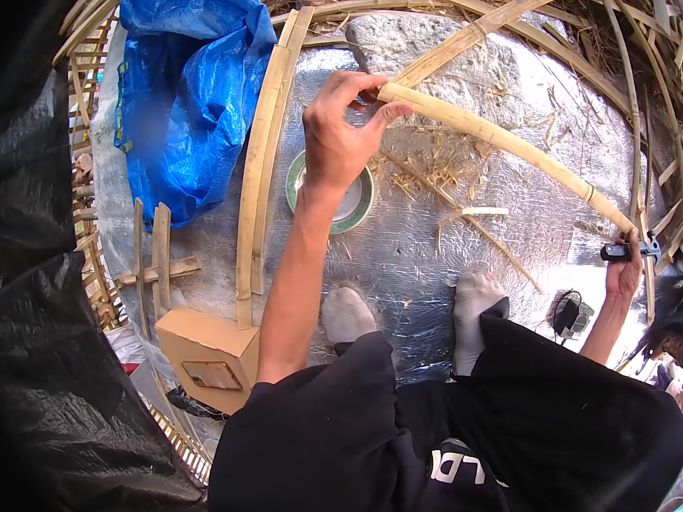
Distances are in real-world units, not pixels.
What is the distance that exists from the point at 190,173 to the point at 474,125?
0.365m

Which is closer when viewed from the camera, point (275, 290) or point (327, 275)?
point (275, 290)

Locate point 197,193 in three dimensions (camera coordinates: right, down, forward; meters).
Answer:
(-0.196, -0.082, 0.308)

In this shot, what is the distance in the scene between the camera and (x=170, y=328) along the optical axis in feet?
1.534

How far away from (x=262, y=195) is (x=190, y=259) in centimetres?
20.5

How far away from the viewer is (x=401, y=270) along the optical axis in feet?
1.353

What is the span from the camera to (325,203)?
27.3 cm

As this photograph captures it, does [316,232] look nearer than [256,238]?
Yes

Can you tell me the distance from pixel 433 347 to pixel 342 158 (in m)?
0.395

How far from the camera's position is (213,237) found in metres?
0.470

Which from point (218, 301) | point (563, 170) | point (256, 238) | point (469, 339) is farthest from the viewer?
point (218, 301)

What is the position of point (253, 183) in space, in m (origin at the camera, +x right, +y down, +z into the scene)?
(-0.142, -0.114, 0.391)

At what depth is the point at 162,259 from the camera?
0.454m

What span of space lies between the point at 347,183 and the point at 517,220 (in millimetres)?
281

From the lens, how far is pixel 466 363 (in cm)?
38.3

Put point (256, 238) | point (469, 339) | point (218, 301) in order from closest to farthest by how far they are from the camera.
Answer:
point (469, 339), point (256, 238), point (218, 301)

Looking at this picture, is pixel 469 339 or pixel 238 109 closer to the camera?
pixel 238 109

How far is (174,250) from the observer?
495mm

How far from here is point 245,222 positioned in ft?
1.371

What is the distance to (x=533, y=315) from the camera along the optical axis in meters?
0.394

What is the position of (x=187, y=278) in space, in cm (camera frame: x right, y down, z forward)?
(-35.3, 5.2, 52.4)

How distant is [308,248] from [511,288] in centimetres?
34.8

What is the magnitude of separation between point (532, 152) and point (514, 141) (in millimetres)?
28
